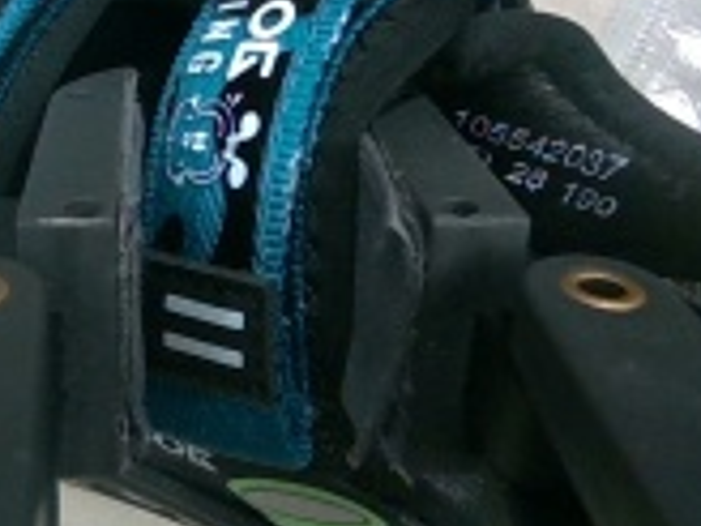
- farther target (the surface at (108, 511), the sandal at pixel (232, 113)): The surface at (108, 511)
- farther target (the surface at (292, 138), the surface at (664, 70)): The surface at (664, 70)
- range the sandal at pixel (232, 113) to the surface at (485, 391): 4 cm
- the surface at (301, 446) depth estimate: 10 cm
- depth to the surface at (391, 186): 9 cm
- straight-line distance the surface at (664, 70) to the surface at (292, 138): 13 cm
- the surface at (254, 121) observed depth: 9 cm
